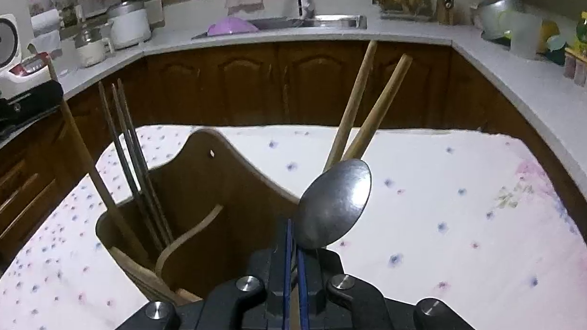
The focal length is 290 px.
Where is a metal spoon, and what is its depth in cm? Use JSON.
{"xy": [334, 200], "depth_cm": 9.6}
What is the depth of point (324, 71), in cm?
117.0
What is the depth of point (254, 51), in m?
1.193
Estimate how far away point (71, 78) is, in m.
1.083
